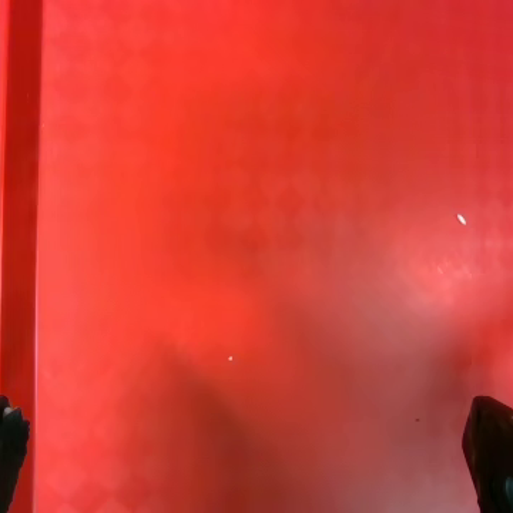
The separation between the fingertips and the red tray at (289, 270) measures 12.3 centimeters.
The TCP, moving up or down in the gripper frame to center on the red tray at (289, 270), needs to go 2.7 centimeters down.
